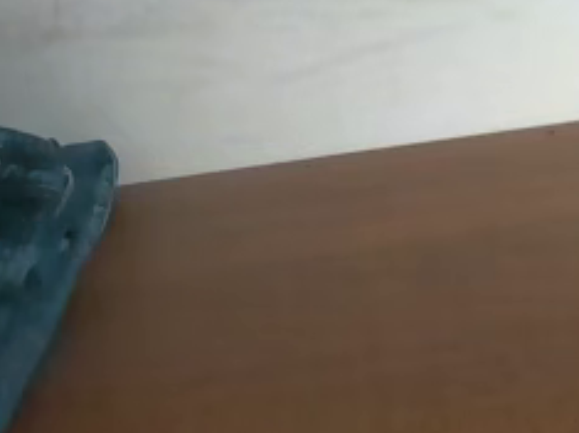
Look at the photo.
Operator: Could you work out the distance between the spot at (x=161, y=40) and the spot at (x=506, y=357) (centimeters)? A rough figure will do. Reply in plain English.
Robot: The segment joining the spot at (x=161, y=40) and the spot at (x=506, y=357) has a length of 35 cm.
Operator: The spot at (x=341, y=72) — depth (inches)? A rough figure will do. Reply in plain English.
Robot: The spot at (x=341, y=72) lies at roughly 24 in from the camera.
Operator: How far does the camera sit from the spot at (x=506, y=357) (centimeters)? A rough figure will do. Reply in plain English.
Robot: The range from the camera to the spot at (x=506, y=357) is 39 cm.
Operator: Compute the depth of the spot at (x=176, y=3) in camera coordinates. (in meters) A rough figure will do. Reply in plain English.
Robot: The z-distance from the camera to the spot at (x=176, y=3) is 0.59 m.
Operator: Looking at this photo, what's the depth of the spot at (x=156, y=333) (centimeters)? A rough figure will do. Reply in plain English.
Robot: Along the camera's viewing axis, the spot at (x=156, y=333) is 47 cm out.
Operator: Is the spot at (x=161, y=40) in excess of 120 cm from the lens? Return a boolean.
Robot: false
